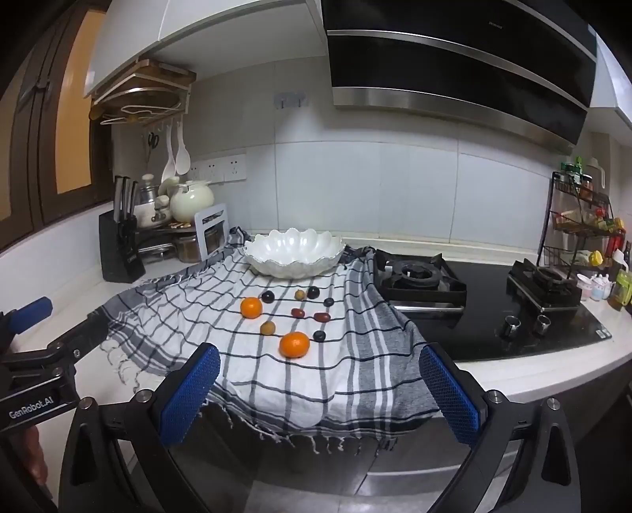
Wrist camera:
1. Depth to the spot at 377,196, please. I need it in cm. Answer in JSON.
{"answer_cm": 73.2}
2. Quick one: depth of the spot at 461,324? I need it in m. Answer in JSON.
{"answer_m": 0.422}
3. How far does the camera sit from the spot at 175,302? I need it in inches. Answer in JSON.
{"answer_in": 20.0}
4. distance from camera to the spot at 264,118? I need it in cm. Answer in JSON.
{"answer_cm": 66.8}
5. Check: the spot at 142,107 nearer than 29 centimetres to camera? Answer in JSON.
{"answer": false}
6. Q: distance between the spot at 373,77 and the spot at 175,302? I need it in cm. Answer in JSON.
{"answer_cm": 75.0}
